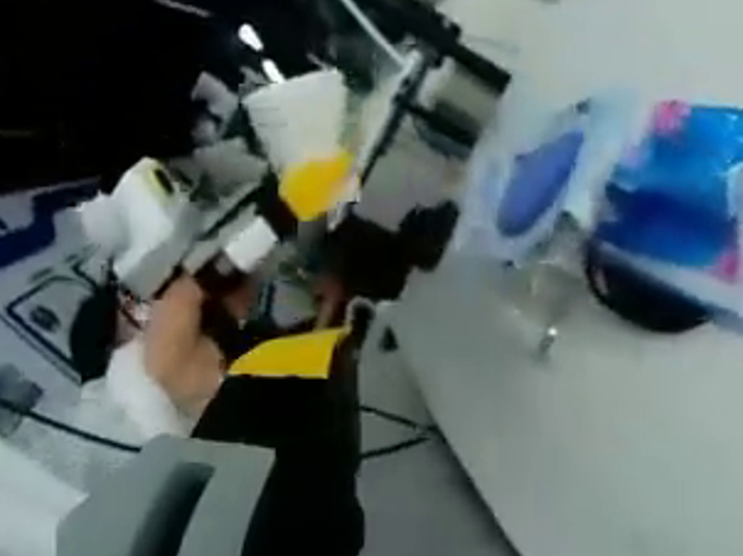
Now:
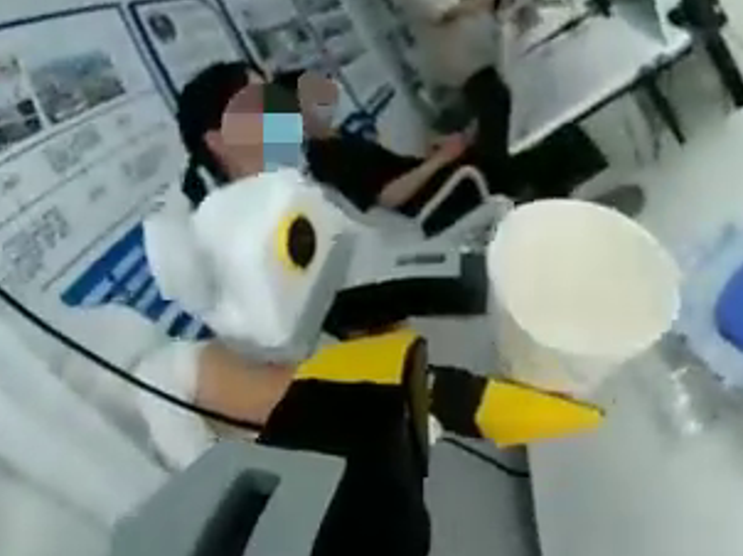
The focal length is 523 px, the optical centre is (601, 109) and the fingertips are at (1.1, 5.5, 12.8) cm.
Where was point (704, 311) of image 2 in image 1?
[492, 230]
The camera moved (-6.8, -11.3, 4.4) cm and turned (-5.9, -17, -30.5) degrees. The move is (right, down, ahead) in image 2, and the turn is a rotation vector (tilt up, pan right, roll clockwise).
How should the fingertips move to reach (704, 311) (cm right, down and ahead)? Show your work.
Match in image 1: (492, 230)
Lens distortion: too large to triangulate
Depth by eye ≈ 34.3 cm
Right of the camera ≈ 7.3 cm
Down from the camera ≈ 14.2 cm
From the fingertips = (right, down, depth) - fingertips = (7.3, 14.2, 34.3) - (1.1, 5.5, 12.8) = (6.2, 8.7, 21.5) cm
Between the fingers? no
